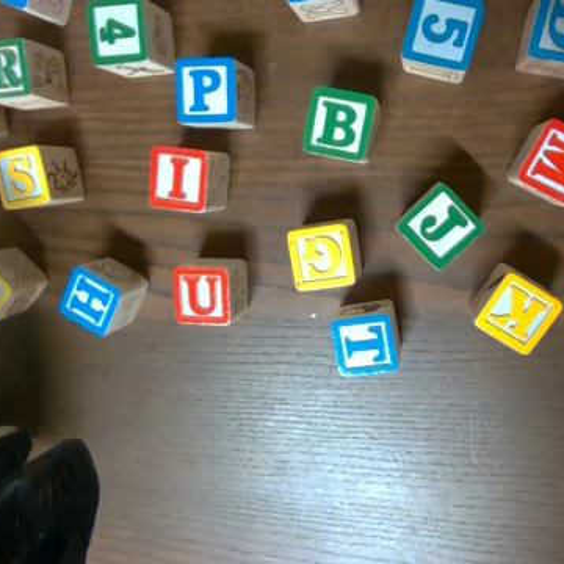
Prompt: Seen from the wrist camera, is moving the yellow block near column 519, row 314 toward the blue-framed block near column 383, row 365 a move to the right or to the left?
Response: left

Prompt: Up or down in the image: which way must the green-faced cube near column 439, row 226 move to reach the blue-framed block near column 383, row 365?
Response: down

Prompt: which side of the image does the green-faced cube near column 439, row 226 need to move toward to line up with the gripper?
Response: left

